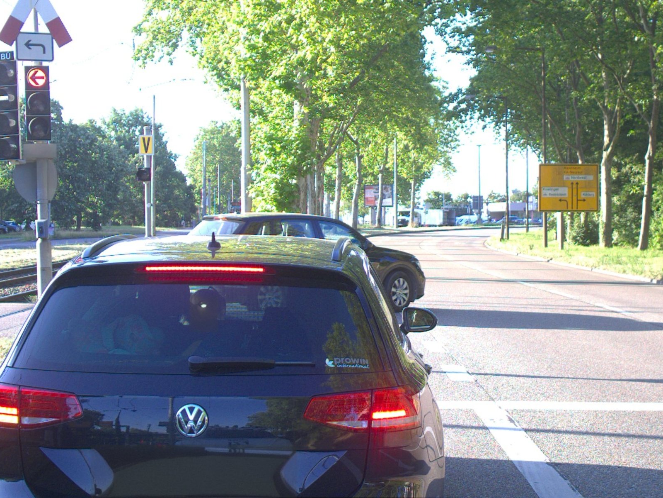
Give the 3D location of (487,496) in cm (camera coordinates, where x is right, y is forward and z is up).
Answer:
(88, 802, -139)

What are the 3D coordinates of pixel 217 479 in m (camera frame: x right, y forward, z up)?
(-0.38, 4.74, -0.76)

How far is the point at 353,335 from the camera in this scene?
16.5ft

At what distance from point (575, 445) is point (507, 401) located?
92.4 inches

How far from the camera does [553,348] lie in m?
17.4

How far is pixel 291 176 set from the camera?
134ft

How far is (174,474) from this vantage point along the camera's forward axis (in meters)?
4.80

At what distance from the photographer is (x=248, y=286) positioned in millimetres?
5124

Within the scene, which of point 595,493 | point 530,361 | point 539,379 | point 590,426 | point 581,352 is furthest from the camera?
point 581,352

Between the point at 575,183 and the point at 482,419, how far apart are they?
57495mm

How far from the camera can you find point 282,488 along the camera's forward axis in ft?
15.7

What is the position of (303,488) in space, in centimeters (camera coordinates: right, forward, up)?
(-9, 478, -80)

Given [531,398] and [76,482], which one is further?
[531,398]

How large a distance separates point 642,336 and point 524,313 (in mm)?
4783

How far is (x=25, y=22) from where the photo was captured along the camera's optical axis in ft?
50.4

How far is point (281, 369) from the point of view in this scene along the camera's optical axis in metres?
4.82

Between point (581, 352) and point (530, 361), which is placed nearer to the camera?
point (530, 361)

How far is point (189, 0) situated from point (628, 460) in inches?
1800

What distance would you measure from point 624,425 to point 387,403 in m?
6.34

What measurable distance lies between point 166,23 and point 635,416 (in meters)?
54.6

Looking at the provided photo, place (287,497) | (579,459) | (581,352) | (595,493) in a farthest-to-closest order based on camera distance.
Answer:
(581,352) > (579,459) > (595,493) > (287,497)

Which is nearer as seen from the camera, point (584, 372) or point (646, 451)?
point (646, 451)

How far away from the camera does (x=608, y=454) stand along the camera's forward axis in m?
9.57
